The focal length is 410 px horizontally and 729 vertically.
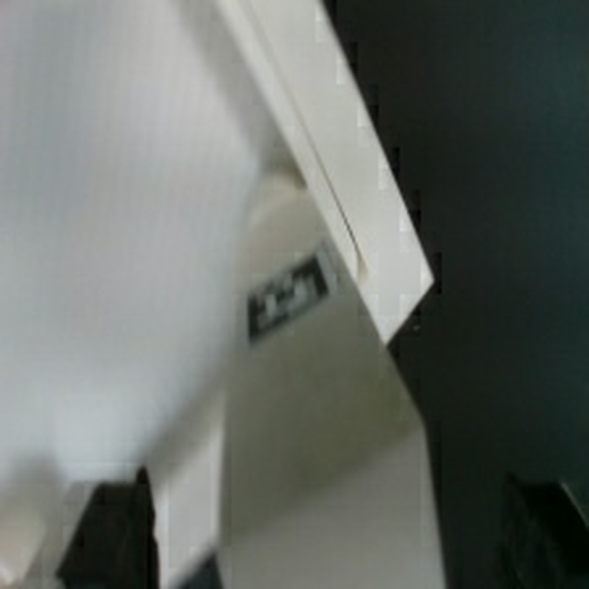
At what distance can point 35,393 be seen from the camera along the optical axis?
0.196m

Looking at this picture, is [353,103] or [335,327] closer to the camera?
[335,327]

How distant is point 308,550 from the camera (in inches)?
2.77

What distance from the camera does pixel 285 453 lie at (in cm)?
7.8

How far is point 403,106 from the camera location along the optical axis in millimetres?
188

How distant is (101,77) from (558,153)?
208mm

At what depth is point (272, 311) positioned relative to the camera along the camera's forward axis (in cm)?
11.3

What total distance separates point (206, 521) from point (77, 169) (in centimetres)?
10.3

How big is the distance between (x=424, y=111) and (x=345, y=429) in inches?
5.44

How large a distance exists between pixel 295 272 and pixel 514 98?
5.14 inches

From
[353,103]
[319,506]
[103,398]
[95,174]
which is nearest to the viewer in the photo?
[319,506]

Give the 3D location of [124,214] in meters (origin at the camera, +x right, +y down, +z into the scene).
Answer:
(-0.077, -0.019, 0.184)

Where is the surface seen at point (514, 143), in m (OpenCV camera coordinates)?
(0.102, -0.039, 0.197)

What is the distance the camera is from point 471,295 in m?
0.211

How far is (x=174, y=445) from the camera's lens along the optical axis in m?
0.209

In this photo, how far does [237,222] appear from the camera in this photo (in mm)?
189

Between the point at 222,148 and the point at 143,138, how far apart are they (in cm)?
3.3

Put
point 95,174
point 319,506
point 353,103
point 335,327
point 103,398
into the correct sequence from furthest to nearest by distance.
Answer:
point 103,398, point 95,174, point 353,103, point 335,327, point 319,506

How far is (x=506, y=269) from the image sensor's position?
0.210 meters

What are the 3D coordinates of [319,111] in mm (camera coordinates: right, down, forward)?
(8, -38, 156)

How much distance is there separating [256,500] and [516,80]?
17.5cm

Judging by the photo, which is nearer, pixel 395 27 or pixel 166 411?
pixel 395 27
